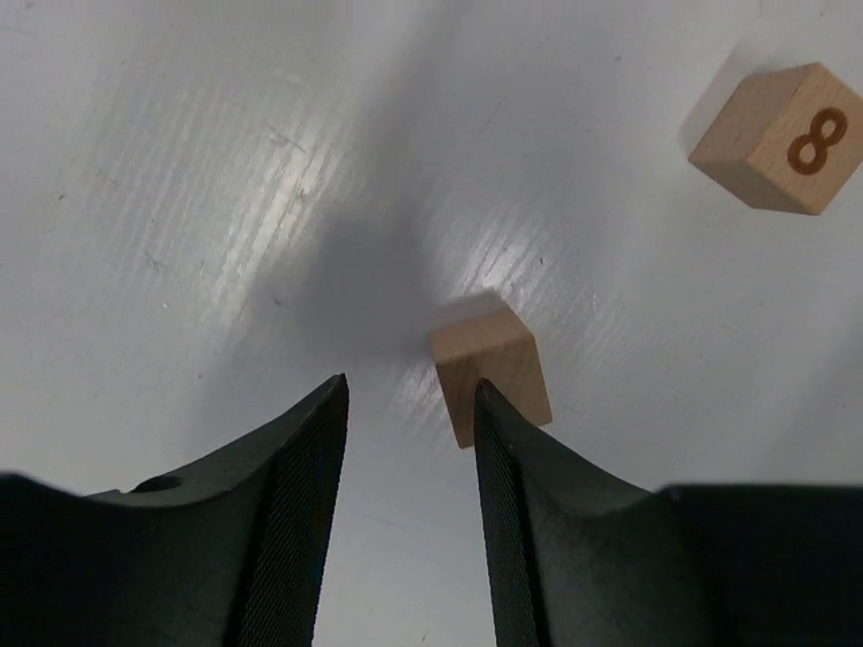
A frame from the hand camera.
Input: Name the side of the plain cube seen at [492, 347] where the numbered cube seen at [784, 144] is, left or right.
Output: right
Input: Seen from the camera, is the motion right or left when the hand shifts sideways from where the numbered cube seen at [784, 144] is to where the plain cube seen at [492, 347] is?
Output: left
